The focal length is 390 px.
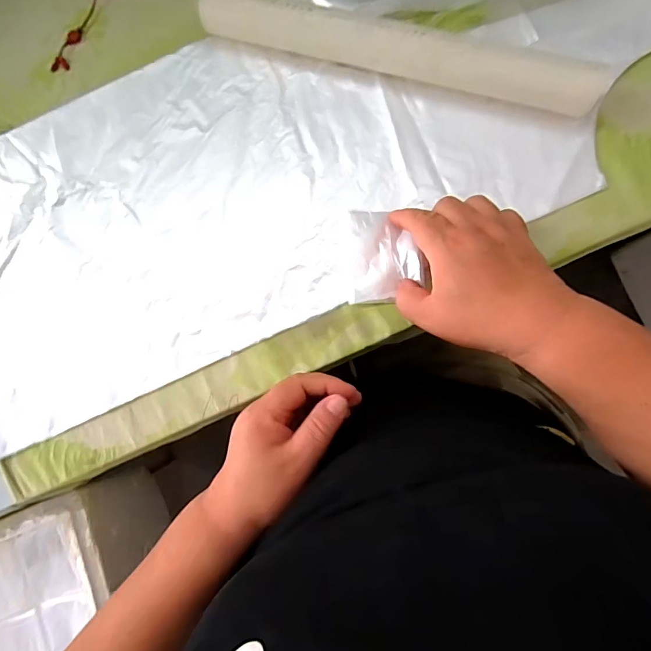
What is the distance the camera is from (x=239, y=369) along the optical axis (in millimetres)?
358

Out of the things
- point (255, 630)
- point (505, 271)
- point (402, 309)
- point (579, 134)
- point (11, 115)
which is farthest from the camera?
point (11, 115)

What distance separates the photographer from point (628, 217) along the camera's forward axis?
34.6cm

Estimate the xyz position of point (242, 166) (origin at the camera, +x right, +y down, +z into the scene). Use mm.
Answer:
(-81, -153, 378)

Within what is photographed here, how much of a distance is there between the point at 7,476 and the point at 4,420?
5.3cm

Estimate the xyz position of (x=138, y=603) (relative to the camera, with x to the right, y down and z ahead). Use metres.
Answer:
(-0.124, 0.184, 0.256)

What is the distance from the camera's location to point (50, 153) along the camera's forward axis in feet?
1.29

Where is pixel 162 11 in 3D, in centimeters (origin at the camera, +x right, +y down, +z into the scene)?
(-17.4, -33.3, 41.3)

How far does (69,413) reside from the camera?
0.36 m

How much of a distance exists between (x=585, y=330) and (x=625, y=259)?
2.798 feet

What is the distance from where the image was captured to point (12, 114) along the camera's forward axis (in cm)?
41.3

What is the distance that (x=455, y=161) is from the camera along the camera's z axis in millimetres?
362

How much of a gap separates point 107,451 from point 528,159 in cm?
46.4

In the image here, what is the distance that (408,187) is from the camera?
362 millimetres

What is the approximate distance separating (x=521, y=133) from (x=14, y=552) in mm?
746

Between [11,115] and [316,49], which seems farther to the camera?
[11,115]

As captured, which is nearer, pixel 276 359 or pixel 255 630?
pixel 255 630

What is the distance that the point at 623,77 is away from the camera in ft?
1.17

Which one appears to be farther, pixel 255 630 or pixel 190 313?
pixel 190 313

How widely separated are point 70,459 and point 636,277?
1089mm

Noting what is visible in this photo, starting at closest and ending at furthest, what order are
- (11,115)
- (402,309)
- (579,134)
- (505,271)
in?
(505,271) < (402,309) < (579,134) < (11,115)

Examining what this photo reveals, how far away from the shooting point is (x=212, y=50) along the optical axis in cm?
39.1

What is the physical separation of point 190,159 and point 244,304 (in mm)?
154
